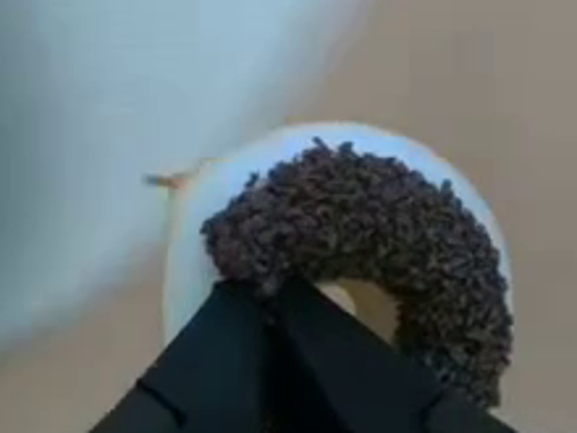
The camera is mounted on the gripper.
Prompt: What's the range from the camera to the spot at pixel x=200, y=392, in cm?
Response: 7.4 cm

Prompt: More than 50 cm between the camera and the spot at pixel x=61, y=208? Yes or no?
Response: no

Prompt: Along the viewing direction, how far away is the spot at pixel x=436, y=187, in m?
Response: 0.107 m

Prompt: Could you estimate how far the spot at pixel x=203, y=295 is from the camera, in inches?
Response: 4.2 in

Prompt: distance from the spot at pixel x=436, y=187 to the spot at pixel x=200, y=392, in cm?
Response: 4.6 cm

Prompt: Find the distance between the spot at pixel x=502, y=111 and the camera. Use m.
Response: 0.196 m

